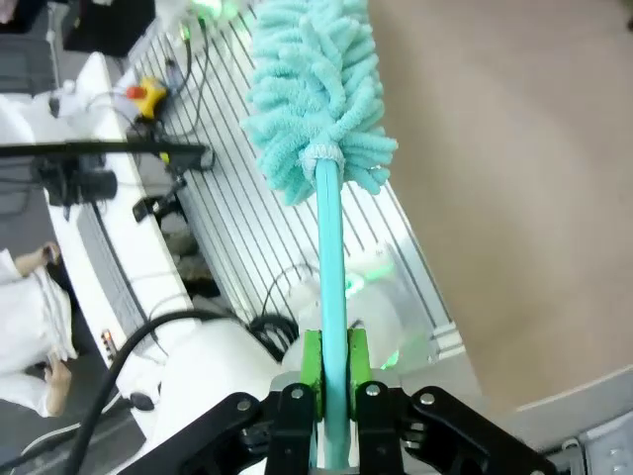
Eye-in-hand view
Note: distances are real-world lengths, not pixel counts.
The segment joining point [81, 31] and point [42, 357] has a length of 175.2 centimeters.
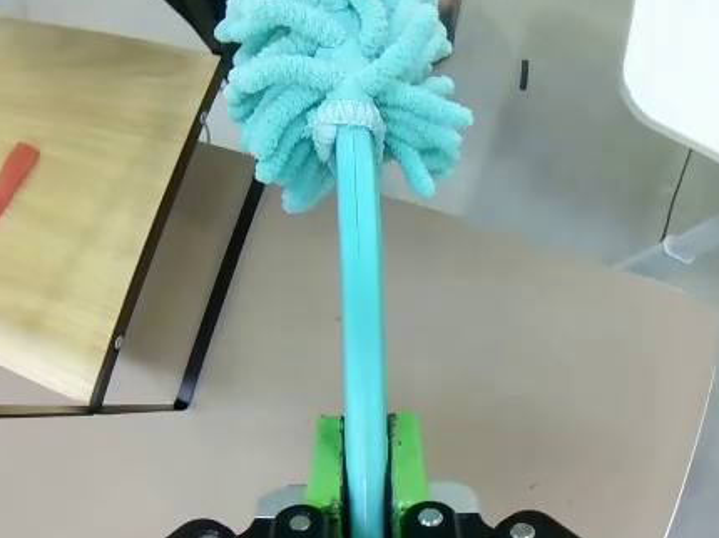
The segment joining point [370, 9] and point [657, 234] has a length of 141.2 centimeters.
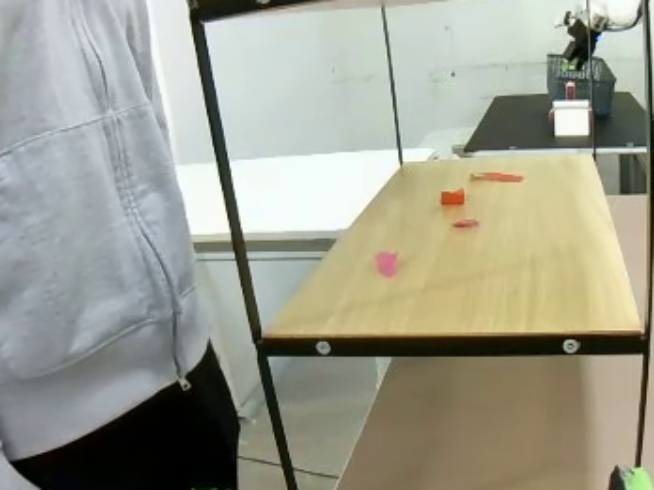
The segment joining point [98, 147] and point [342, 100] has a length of 307.9 centimeters.
